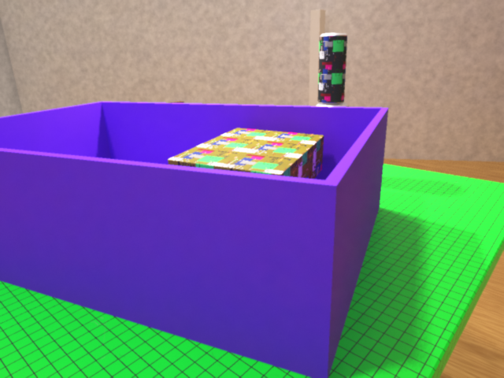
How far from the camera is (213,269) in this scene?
0.32m

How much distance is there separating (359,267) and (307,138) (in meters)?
0.24

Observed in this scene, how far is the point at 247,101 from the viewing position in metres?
4.01

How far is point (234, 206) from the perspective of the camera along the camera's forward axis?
287 millimetres

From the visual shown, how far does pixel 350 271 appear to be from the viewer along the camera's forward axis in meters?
0.36

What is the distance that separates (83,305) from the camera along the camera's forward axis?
40.9 cm

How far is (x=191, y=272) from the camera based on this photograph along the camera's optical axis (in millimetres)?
327

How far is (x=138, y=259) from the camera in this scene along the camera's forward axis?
1.145 feet

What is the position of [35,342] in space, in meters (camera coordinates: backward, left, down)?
(-0.360, 0.210, 0.148)

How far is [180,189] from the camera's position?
0.992 feet

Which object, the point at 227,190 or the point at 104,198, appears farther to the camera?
the point at 104,198

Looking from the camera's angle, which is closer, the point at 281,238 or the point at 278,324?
the point at 281,238

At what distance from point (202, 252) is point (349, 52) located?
3.72 m

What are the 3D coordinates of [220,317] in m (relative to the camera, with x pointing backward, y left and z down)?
(-0.330, 0.028, 0.114)

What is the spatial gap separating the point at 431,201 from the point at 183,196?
0.52 metres

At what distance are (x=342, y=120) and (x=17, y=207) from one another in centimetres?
47.6

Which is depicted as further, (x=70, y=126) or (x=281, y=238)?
(x=70, y=126)
